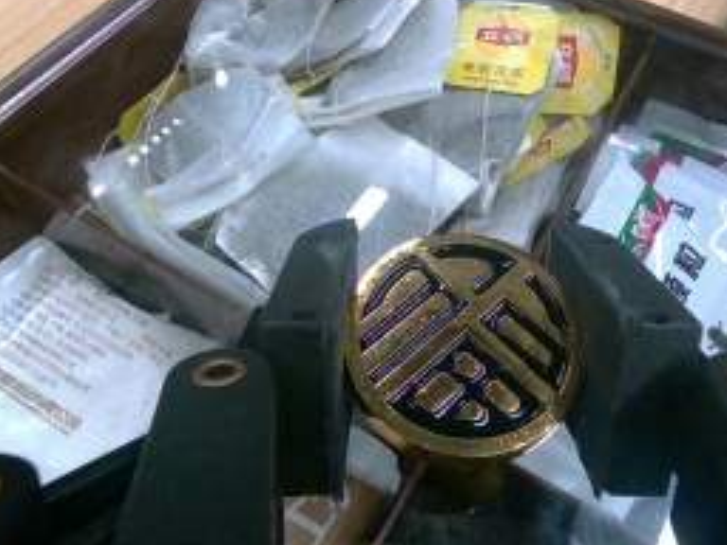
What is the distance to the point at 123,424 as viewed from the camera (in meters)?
0.141

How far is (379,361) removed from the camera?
8.0 centimetres

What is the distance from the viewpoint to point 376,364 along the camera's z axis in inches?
3.16

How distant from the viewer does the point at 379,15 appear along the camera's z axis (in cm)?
17.0

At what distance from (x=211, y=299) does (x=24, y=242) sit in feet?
0.228

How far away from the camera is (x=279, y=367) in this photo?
7.5cm

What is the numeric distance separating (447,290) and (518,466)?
1.82 inches

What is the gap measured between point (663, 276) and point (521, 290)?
0.196 feet

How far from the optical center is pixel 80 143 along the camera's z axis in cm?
16.7

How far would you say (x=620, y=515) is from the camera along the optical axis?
0.109 m

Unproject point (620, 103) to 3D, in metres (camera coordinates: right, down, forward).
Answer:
(0.069, -0.045, 0.160)

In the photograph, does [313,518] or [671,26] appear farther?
[671,26]

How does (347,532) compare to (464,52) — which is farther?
(464,52)

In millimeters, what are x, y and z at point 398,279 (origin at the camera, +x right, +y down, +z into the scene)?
(5, 1, 88)

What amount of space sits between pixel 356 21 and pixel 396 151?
0.145ft

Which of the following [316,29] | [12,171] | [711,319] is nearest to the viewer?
[711,319]

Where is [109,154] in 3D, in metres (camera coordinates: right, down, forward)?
(-0.070, -0.033, 0.174)

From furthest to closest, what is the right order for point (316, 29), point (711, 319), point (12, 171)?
point (316, 29) → point (12, 171) → point (711, 319)

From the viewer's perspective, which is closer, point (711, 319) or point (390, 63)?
point (711, 319)

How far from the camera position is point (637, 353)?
71mm

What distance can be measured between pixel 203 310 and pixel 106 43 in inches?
3.01

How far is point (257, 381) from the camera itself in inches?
2.77

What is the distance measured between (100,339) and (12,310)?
2.5cm
